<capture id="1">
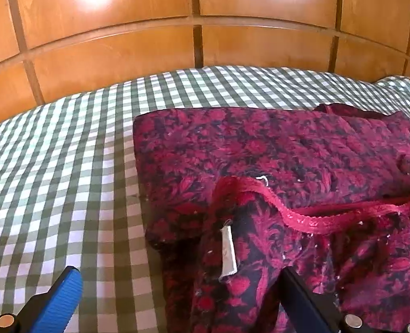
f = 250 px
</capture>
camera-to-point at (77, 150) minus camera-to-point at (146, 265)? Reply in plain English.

Roughly 14.9 cm farther from the camera.

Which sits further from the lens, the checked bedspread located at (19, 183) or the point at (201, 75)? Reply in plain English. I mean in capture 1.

The point at (201, 75) lies farther out.

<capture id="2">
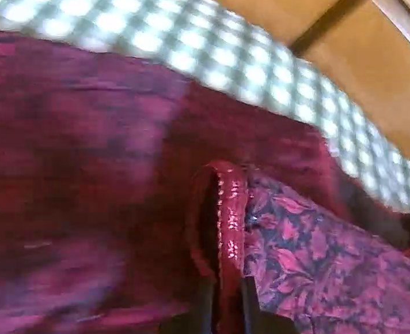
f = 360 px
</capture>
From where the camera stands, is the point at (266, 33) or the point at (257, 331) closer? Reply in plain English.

The point at (257, 331), by the look of it.

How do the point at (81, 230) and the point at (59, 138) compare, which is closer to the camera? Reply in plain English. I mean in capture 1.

Closer: the point at (81, 230)

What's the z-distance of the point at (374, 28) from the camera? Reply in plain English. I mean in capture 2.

Roughly 30.4 cm from the viewpoint.

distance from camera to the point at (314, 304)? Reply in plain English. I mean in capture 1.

Looks like 7.3 cm.

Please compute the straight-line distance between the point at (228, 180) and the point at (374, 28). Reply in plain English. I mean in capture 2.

That's roughly 27.0 cm.

